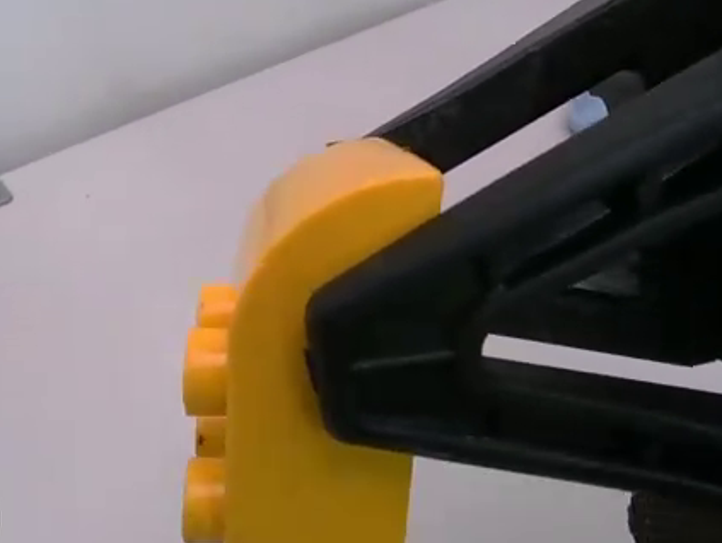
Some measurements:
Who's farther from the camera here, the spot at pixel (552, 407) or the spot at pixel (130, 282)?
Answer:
spot at pixel (130, 282)
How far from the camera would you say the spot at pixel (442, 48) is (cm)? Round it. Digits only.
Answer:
58
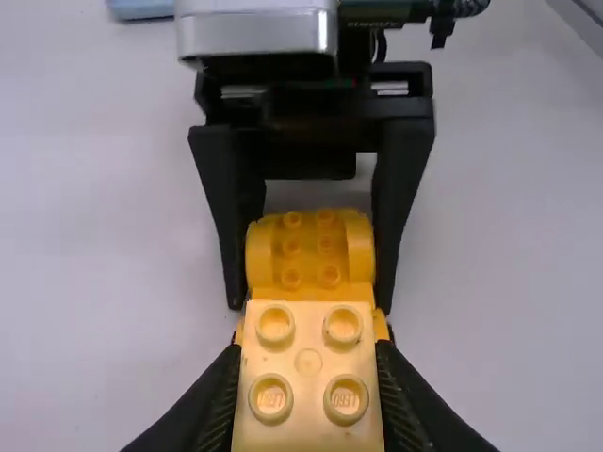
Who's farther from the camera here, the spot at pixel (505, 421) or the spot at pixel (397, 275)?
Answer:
spot at pixel (397, 275)
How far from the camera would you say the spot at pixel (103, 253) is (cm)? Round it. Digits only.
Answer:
20
